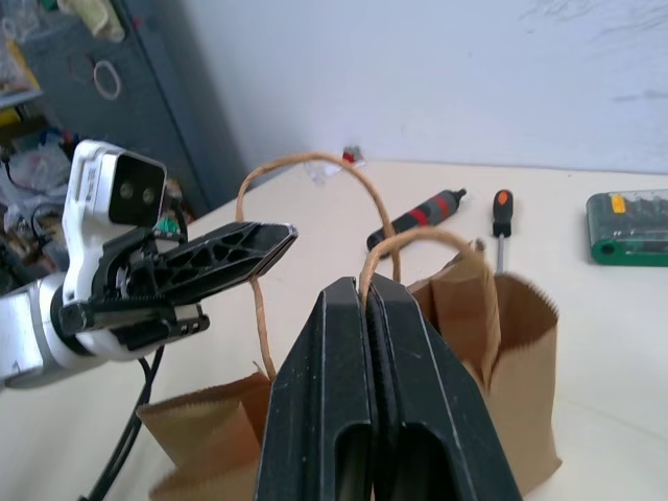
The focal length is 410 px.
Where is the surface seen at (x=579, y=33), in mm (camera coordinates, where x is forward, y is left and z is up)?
(522, -322, 277)

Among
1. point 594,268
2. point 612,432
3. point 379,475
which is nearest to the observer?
point 379,475

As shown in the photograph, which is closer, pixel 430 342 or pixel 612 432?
pixel 430 342

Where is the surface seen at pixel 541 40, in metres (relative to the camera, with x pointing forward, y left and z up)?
(0.554, -0.289, 0.286)

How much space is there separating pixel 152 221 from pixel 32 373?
4.40 inches

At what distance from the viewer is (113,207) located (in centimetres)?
21.4

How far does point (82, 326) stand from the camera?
0.633ft

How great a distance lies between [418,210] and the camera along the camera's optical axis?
1.811ft

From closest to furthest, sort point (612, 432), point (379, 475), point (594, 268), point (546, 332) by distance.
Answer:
point (379, 475)
point (546, 332)
point (612, 432)
point (594, 268)

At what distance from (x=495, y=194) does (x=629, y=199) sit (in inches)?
6.61

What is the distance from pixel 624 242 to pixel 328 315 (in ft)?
1.417

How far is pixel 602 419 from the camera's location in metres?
0.281

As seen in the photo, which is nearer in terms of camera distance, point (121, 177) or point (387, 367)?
point (387, 367)

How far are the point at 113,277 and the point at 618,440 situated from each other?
0.328 m

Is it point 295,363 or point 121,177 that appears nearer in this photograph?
point 295,363

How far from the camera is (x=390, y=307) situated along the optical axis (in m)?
0.077

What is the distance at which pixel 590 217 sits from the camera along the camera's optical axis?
0.450 meters

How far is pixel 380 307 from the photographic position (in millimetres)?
78

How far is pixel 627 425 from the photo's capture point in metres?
0.273

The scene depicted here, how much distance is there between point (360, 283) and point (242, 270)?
0.136 meters

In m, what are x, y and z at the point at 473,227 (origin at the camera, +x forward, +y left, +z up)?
(0.536, -0.189, 0.030)

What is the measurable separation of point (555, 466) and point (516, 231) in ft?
0.993

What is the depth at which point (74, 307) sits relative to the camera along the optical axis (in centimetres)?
19.6
